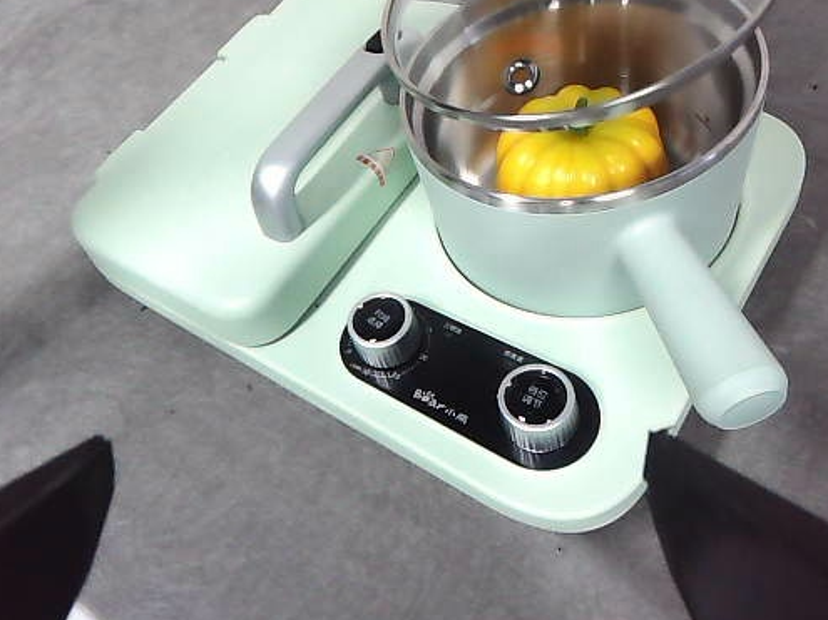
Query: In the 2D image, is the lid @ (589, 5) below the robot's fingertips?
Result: no
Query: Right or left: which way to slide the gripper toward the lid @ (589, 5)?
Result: right
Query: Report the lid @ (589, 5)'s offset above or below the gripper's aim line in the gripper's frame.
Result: 6.3cm up
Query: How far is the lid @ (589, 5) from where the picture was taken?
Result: 36.9cm
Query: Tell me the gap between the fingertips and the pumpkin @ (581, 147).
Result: 26.3cm
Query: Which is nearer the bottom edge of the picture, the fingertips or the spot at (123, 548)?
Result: the spot at (123, 548)
